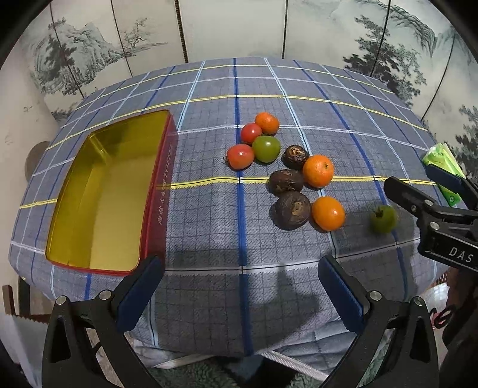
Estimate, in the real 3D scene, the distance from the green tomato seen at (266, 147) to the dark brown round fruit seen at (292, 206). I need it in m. That's roughly 0.086 meters.
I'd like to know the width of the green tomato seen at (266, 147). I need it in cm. Somewhere near 3.5 centimeters.
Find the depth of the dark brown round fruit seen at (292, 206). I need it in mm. The depth is 178 millimeters.
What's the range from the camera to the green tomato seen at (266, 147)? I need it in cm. That's 22.0 centimeters.
